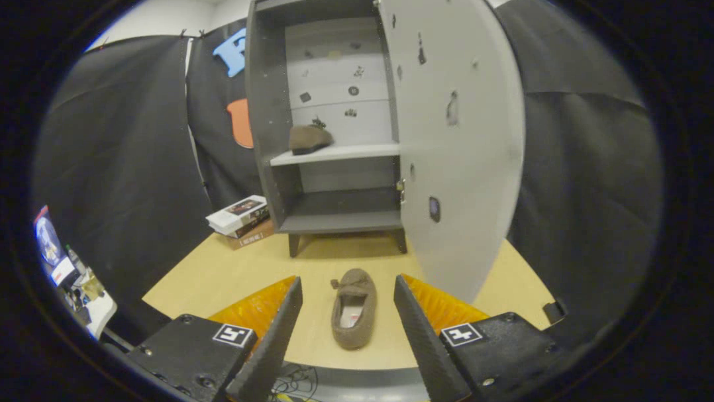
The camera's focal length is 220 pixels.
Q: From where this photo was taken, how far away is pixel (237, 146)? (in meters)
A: roughly 0.875 meters
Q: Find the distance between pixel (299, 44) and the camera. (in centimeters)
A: roughly 57.1 centimeters
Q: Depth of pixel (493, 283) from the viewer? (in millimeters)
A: roughly 395 millimeters
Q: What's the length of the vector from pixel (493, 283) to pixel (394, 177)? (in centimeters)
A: roughly 52.1 centimeters
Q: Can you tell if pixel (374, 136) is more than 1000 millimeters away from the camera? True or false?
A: false
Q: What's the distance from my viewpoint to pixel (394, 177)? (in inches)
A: roughly 30.2 inches
